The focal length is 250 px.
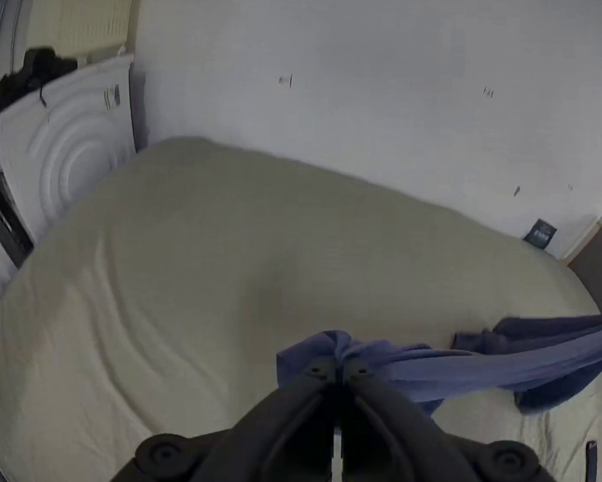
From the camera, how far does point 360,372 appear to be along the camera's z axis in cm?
8.6

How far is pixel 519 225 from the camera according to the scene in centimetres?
81.1

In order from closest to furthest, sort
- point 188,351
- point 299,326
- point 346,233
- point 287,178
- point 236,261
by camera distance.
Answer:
point 188,351, point 299,326, point 236,261, point 346,233, point 287,178

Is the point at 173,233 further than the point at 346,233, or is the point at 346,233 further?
the point at 346,233

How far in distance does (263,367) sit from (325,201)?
0.474 metres

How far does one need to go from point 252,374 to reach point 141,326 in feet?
0.646

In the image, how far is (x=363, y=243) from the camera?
56.7 cm

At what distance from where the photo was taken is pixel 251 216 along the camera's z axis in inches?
22.50

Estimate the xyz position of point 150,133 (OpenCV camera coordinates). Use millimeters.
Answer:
(-705, -491, 944)

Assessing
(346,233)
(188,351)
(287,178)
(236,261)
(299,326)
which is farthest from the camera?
(287,178)

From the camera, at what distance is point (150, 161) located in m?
0.686

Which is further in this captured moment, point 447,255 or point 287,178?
point 287,178

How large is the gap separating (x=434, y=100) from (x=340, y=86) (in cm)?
30.9

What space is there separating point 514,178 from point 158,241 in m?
1.176

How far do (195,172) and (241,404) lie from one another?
2.011 ft

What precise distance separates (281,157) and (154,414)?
857 mm

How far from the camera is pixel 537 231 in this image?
31.19 inches

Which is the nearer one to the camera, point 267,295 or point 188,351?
point 188,351

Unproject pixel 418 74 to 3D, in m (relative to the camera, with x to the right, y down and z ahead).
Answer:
(0.341, -0.531, 0.597)

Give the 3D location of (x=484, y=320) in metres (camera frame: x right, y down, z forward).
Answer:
(0.425, 0.185, 0.443)

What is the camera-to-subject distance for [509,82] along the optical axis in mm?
493

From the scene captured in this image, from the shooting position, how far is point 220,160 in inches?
29.54

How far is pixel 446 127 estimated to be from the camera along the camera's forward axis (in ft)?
2.225
